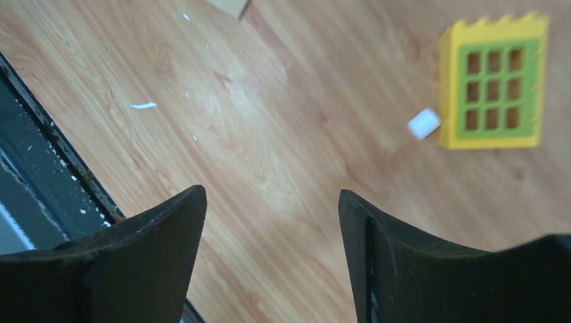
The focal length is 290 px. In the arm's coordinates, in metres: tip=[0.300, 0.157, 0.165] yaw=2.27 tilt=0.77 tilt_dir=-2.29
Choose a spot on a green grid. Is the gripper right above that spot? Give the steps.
Green grid: at (528, 74)
Where the gripper would land: (300, 160)
Gap right in the image ≈ 0.178 m
Gap up in the image ≈ 0.071 m
Image right, in the arm's axes = (cos(yaw), sin(yaw)) = (cos(2.27), sin(2.27)) = (-0.644, 0.765)
Image up, in the arm's axes = (-sin(yaw), cos(yaw)) = (-0.765, -0.644)
Move = gap right × image right + gap up × image up = 0.178 × (-0.644, 0.765) + 0.071 × (-0.765, -0.644) = (-0.169, 0.090) m
Target = tip + move = (0.300, 0.157) + (-0.169, 0.090) = (0.131, 0.247) m
Distance to move = √((-0.169)² + 0.090²) = 0.191 m
Lined up (within 0.02 m)? 0.191 ≥ 0.02, so no
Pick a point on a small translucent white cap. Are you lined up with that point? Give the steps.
Small translucent white cap: at (423, 124)
Where the gripper would land: (300, 160)
Gap right in the image ≈ 0.111 m
Gap up in the image ≈ 0.035 m
Image right, in the arm's axes = (cos(yaw), sin(yaw)) = (cos(2.27), sin(2.27)) = (-0.644, 0.765)
Image up, in the arm's axes = (-sin(yaw), cos(yaw)) = (-0.765, -0.644)
Move = gap right × image right + gap up × image up = 0.111 × (-0.644, 0.765) + 0.035 × (-0.765, -0.644) = (-0.098, 0.062) m
Target = tip + move = (0.300, 0.157) + (-0.098, 0.062) = (0.202, 0.219) m
Distance to move = √((-0.098)² + 0.062²) = 0.116 m
Lined up (within 0.02 m)? 0.116 ≥ 0.02, so no
